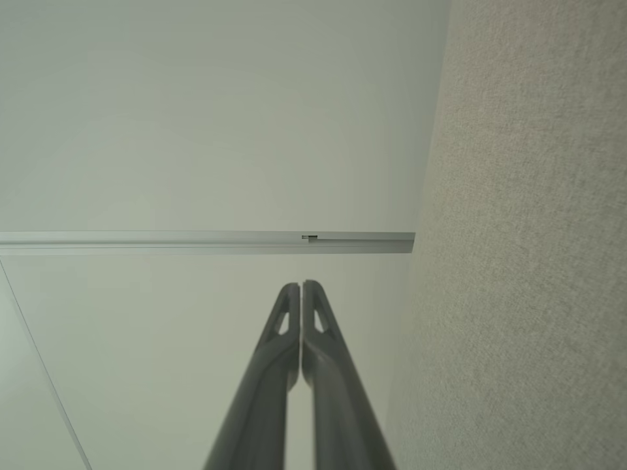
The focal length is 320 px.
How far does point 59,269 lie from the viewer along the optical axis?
654 mm

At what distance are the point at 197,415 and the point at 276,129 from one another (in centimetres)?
74.8

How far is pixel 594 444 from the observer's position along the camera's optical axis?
138 mm

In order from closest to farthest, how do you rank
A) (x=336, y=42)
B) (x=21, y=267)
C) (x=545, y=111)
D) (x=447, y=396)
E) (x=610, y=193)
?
(x=610, y=193) → (x=545, y=111) → (x=447, y=396) → (x=336, y=42) → (x=21, y=267)

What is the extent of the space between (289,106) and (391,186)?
257 mm

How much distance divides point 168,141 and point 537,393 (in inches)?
24.36

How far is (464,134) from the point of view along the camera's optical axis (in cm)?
29.7

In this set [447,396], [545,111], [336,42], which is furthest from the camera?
[336,42]

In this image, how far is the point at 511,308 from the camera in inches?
8.07

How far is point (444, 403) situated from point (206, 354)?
615 mm

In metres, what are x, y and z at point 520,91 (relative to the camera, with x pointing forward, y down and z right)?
(0.220, -0.093, 0.134)

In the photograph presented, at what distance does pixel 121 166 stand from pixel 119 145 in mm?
39

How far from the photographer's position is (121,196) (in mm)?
611

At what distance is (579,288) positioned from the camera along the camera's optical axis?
158mm

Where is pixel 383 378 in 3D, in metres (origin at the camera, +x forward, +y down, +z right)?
(0.851, 0.388, 0.188)

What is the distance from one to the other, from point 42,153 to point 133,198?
0.177 m

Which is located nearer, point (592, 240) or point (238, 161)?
point (592, 240)

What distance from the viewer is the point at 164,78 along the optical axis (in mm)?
549

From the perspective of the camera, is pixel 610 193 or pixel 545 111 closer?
pixel 610 193

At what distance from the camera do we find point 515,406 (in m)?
0.190

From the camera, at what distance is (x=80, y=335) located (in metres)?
0.711

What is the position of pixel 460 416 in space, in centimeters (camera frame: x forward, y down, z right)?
(25.7, 14.9, 12.0)

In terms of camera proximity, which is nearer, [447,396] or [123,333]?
[447,396]
